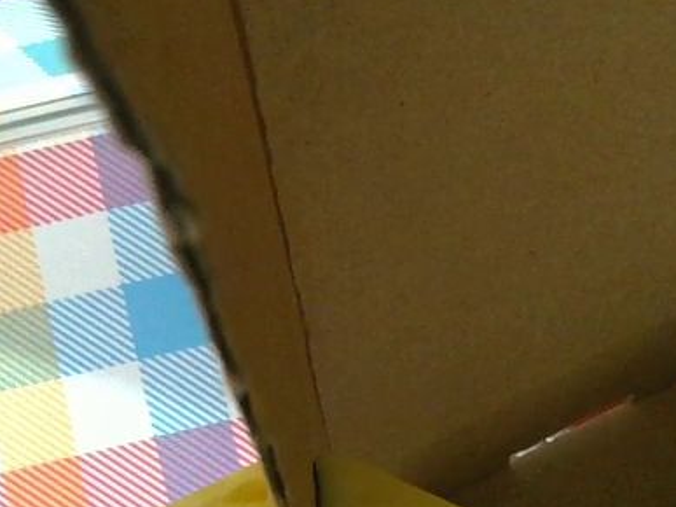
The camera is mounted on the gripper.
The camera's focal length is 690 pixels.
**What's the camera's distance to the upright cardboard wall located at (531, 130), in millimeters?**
90 millimeters

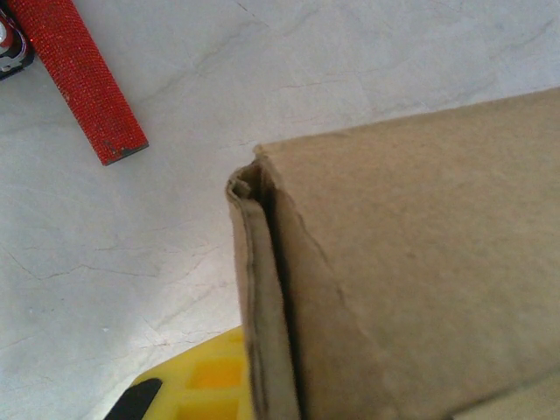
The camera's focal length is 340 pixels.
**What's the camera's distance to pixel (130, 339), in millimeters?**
310 millimeters

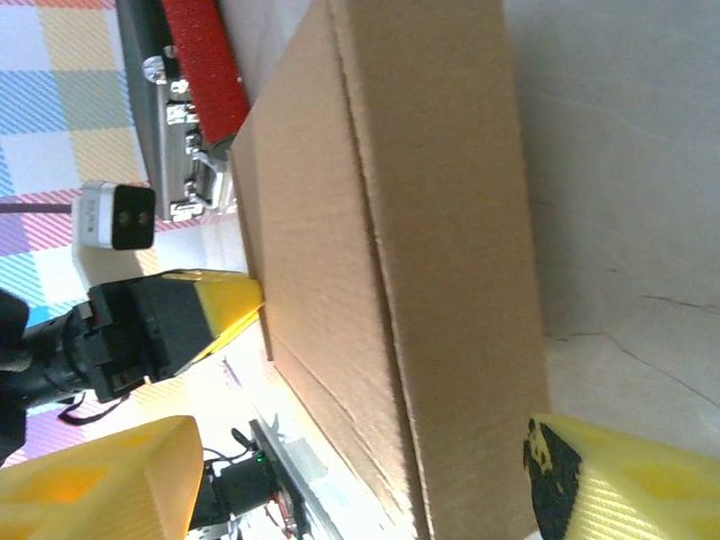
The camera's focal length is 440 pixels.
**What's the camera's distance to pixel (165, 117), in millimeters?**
413 millimeters

